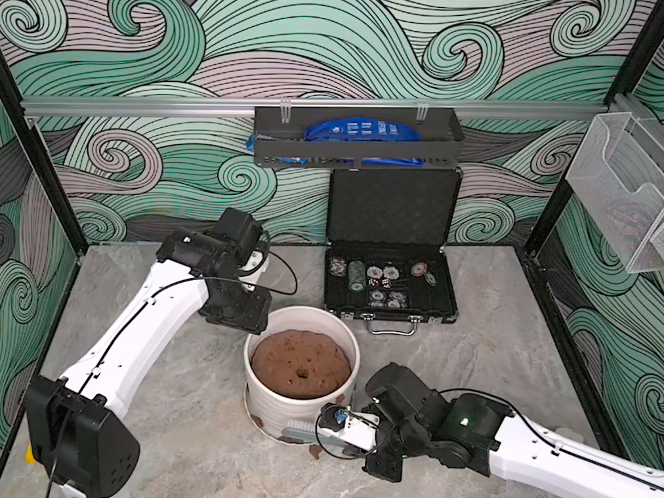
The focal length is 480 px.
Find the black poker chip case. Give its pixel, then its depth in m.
(389, 229), 1.165 m
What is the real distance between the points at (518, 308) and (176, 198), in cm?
86.2
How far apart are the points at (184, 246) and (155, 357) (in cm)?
13.5
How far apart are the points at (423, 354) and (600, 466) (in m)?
0.56
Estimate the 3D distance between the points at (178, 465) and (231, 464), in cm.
9.8
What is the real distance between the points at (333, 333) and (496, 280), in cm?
51.1
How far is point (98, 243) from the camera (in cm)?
125.2
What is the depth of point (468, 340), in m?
1.05
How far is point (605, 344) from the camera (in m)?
1.01
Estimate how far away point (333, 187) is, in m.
1.11
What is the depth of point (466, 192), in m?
1.14
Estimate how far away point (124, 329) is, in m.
0.50
